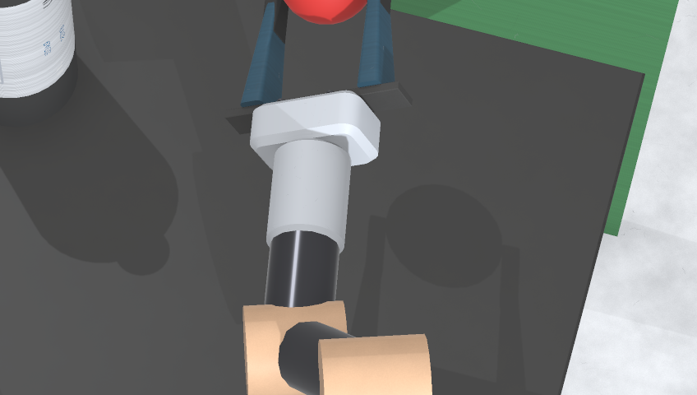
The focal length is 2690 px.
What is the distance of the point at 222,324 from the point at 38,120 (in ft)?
0.677

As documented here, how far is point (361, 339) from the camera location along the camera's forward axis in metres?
1.522

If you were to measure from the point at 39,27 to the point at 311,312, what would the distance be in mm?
329

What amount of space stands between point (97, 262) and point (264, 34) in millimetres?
227

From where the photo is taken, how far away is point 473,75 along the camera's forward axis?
1940mm

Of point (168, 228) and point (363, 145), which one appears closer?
point (363, 145)

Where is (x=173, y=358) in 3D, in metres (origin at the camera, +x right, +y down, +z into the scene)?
(-0.119, 0.109, 1.824)

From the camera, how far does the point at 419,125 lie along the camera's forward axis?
75.54 inches

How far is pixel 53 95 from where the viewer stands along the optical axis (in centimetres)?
189.2

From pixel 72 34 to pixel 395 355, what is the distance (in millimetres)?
473

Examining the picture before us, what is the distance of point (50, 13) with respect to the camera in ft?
5.923

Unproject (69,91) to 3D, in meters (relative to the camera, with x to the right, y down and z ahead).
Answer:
(-0.198, -0.075, 1.912)

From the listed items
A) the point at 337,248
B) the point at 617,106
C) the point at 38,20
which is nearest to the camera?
the point at 337,248

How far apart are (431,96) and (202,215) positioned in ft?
0.623

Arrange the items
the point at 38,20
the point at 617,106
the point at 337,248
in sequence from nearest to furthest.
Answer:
the point at 337,248 < the point at 38,20 < the point at 617,106

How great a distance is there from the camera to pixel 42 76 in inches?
73.26

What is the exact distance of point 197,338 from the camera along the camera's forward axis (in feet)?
6.010

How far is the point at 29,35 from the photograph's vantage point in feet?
5.934

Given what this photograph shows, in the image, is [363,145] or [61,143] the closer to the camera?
[363,145]

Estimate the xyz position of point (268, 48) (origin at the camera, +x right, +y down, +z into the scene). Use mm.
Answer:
(-51, -96, 1727)

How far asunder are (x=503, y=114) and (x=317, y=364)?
42.9 cm

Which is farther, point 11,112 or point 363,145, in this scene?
point 11,112

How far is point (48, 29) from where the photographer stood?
1.818 meters
